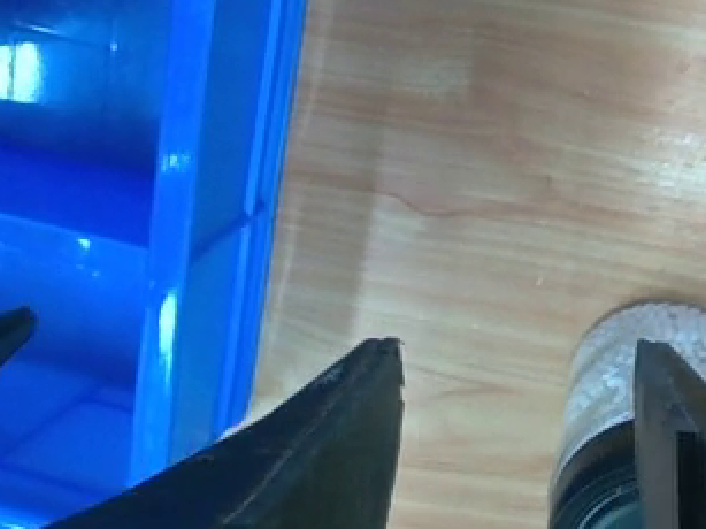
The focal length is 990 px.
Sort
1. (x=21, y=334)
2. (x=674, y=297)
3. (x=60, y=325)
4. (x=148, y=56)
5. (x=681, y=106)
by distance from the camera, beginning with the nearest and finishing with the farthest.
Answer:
(x=21, y=334) < (x=681, y=106) < (x=674, y=297) < (x=148, y=56) < (x=60, y=325)

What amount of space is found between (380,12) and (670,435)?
0.245m

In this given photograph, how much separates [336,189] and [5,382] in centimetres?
13.7

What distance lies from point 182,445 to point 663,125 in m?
0.177

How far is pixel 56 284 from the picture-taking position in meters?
0.383

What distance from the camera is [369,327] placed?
1.178 feet

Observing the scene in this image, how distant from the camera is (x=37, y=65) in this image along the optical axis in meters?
0.357

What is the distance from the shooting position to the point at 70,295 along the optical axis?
1.258ft

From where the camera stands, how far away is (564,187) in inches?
12.73

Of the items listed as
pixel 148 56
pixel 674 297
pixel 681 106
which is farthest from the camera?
pixel 148 56

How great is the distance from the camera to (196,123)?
0.257m

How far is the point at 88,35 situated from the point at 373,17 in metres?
0.096

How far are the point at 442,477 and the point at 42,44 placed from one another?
0.671 feet

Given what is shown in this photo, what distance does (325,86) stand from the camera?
336 mm

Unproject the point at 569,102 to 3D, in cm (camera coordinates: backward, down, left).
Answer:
(-31.4, -5.3, -7.0)

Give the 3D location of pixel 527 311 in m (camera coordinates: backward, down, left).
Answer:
(-0.341, 0.016, -0.061)

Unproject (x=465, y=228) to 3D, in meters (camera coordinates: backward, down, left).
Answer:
(-0.337, -0.012, -0.039)

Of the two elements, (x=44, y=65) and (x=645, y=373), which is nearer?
(x=645, y=373)

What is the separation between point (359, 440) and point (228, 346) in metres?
0.218

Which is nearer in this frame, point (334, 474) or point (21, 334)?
point (334, 474)

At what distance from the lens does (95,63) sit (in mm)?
352

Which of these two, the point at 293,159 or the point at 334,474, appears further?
the point at 293,159

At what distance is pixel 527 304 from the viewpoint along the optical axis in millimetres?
340
